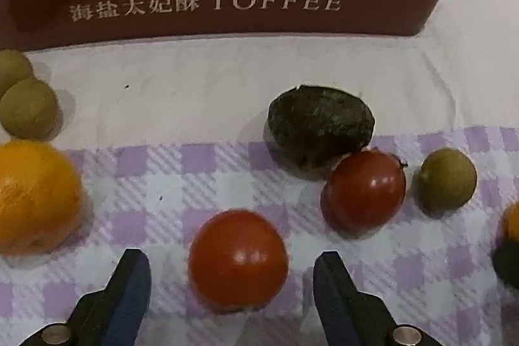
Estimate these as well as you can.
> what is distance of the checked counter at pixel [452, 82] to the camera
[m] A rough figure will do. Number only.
0.18
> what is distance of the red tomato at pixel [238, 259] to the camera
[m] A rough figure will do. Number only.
0.11
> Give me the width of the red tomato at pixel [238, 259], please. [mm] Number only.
30
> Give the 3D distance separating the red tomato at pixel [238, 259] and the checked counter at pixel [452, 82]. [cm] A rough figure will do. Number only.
15
